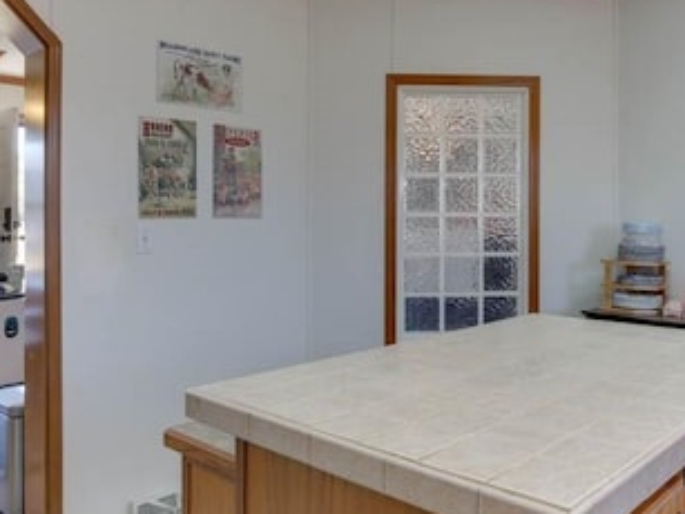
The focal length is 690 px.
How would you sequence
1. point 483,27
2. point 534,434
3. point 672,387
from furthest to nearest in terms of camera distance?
point 483,27 > point 672,387 > point 534,434

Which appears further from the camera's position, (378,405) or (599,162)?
(599,162)

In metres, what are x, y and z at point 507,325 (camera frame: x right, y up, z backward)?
(0.54, -0.22, -2.17)

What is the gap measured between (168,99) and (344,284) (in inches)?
51.1

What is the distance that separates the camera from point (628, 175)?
140 inches

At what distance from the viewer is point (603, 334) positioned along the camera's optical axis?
6.54 feet

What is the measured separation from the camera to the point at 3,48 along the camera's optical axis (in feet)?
17.9

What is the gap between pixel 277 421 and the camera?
1256mm

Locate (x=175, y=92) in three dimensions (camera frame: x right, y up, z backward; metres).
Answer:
(-0.73, 0.73, -3.11)

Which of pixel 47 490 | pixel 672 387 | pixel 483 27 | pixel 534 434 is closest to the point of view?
pixel 534 434

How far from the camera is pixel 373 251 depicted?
3.65m

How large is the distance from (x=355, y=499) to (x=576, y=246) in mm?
2763

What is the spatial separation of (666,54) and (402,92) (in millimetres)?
1401

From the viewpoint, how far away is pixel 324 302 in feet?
12.2

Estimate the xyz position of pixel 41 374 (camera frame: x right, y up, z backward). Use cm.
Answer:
(-113, -44, -280)

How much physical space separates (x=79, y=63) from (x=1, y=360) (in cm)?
324

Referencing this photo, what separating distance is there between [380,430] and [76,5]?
2340 mm

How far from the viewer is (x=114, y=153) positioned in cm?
294

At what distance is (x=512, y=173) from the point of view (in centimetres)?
366

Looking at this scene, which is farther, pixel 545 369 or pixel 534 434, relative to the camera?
pixel 545 369

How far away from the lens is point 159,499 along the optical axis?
10.3ft

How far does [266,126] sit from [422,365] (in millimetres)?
2131

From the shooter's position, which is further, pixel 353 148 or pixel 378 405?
pixel 353 148
